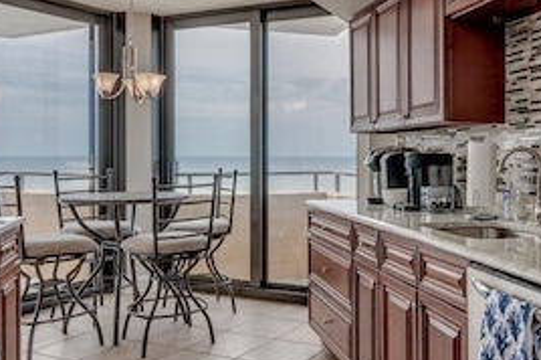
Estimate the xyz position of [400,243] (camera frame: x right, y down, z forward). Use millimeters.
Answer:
(516, 246, 2525)

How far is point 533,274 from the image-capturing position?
1.58 m

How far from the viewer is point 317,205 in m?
3.71

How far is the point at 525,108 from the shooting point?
8.99 ft

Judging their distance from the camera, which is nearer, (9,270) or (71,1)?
(9,270)

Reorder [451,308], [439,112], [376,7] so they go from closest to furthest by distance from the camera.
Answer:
[451,308]
[439,112]
[376,7]

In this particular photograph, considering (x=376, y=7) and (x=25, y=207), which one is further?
(x=25, y=207)

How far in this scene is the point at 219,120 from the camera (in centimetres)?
544

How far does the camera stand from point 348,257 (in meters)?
3.20

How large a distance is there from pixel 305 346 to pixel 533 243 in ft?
7.04

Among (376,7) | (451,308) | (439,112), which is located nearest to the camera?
(451,308)

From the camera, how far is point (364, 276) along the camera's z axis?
2972 millimetres

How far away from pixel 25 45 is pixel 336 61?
2.30 m

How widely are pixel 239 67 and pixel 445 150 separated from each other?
7.29 ft

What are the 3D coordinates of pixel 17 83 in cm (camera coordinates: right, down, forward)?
(-178, -71, 499)

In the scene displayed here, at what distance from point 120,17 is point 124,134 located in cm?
95

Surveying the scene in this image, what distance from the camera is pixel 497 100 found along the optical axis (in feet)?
9.56

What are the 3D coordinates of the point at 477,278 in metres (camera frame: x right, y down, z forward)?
(0.61, 0.28, 1.86)

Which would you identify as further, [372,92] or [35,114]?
[35,114]

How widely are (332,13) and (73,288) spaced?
2.56 meters

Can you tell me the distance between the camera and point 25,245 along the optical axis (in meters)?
4.15

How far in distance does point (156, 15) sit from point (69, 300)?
231cm

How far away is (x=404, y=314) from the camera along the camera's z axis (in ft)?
8.15
